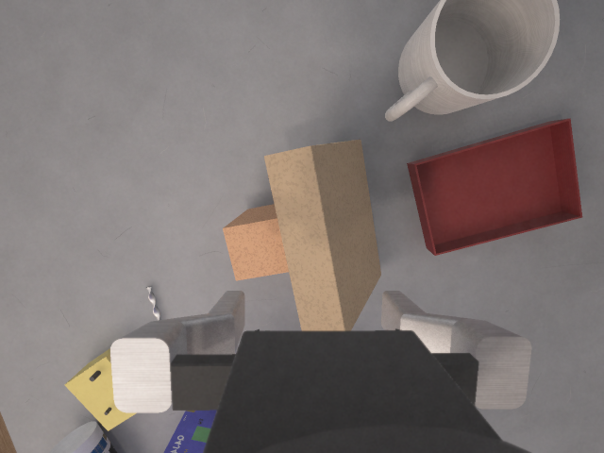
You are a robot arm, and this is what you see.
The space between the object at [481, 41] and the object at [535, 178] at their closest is 35mm.
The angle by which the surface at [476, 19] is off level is 90°.
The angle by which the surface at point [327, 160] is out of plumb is 23°.
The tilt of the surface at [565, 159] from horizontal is 90°.
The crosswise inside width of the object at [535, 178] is 91mm.
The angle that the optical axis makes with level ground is 77°.
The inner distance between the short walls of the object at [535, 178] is 137mm.
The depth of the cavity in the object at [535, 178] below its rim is 24mm.
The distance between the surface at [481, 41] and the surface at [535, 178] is 144mm.
